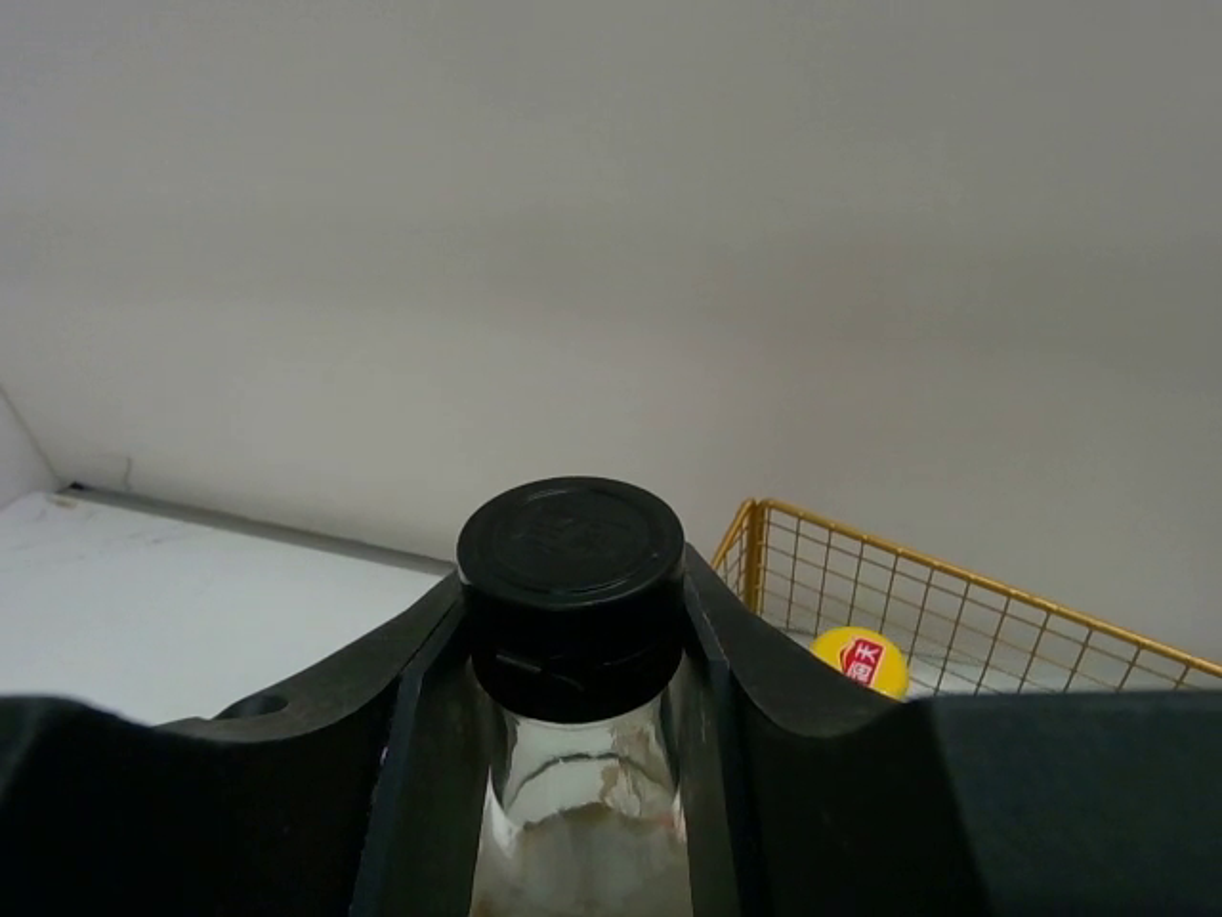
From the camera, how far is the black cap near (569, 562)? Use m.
0.102
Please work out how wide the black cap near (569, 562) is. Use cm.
2.9
